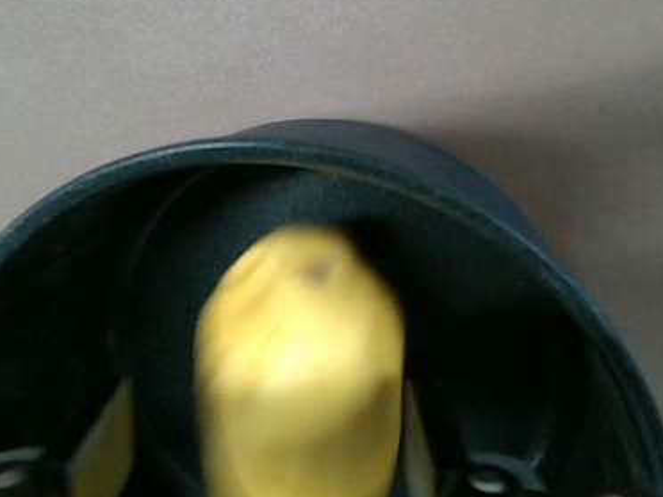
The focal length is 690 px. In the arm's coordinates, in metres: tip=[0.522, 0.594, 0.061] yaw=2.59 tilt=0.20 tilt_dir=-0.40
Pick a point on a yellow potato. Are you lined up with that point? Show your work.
Yellow potato: at (298, 415)
Going straight down, the gripper lands at: (272, 412)
Offset right in the picture ≈ 0.008 m
Offset up in the picture ≈ 0.004 m
Picture right, in the arm's axes = (cos(yaw), sin(yaw)) = (cos(2.59), sin(2.59)) = (-0.852, 0.524)
Picture up, in the arm's axes = (-sin(yaw), cos(yaw)) = (-0.524, -0.852)
Move = offset right × picture right + offset up × picture up = 0.008 × (-0.852, 0.524) + 0.004 × (-0.524, -0.852) = (-0.009, 0.001) m
Goal = tip + move = (0.522, 0.594) + (-0.009, 0.001) = (0.513, 0.595) m
Distance to move = √((-0.009)² + 0.001²) = 0.009 m
Lined up (within 0.02 m)? 0.009 < 0.02, so yes
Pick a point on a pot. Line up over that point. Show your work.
Pot: at (280, 154)
Going straight down, the gripper lands at: (272, 412)
Offset right in the picture ≈ 0.012 m
Offset up in the picture ≈ 0.067 m
Picture right, in the arm's axes = (cos(yaw), sin(yaw)) = (cos(2.59), sin(2.59)) = (-0.852, 0.524)
Picture up, in the arm's axes = (-sin(yaw), cos(yaw)) = (-0.524, -0.852)
Move = offset right × picture right + offset up × picture up = 0.012 × (-0.852, 0.524) + 0.067 × (-0.524, -0.852) = (-0.045, -0.051) m
Goal = tip + move = (0.522, 0.594) + (-0.045, -0.051) = (0.477, 0.543) m
Distance to move = √((-0.045)² + (-0.051)²) = 0.068 m
Lined up before the move (within 0.02 m)? 0.068 ≥ 0.02, so no
